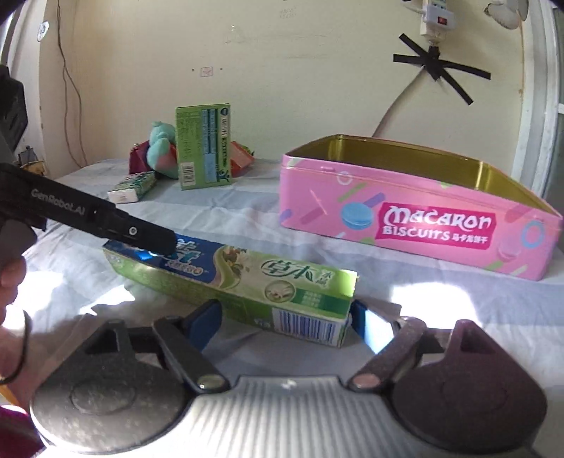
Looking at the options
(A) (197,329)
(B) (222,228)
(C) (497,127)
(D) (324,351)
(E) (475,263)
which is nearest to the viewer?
(A) (197,329)

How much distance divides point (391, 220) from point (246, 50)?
496 mm

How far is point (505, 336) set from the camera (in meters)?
0.14

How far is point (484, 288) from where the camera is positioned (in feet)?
0.59

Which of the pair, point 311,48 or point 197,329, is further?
point 311,48

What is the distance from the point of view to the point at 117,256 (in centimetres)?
17.4

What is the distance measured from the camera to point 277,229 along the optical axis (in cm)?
25.8

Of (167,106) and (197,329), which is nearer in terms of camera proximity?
(197,329)

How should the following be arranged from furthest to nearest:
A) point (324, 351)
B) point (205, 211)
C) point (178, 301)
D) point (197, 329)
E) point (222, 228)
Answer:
point (205, 211)
point (222, 228)
point (178, 301)
point (324, 351)
point (197, 329)

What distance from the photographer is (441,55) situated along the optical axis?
0.37 meters

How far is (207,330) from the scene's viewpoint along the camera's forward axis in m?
0.11

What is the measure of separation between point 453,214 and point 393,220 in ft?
0.18

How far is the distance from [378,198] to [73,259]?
0.31 meters

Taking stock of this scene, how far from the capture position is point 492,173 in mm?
343

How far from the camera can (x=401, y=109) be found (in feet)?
1.49

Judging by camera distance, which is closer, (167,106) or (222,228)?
(222,228)

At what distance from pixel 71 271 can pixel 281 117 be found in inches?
19.10

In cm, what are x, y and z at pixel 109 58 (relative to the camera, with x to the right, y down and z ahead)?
(-52.3, -54.0, 48.3)

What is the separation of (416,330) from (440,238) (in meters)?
0.15

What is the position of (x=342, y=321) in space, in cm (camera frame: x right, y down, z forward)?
(2.5, 3.6, 11.5)

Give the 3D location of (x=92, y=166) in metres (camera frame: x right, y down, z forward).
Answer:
(-0.571, -0.224, 0.582)

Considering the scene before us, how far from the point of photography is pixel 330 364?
0.427 feet

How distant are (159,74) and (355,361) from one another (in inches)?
28.15
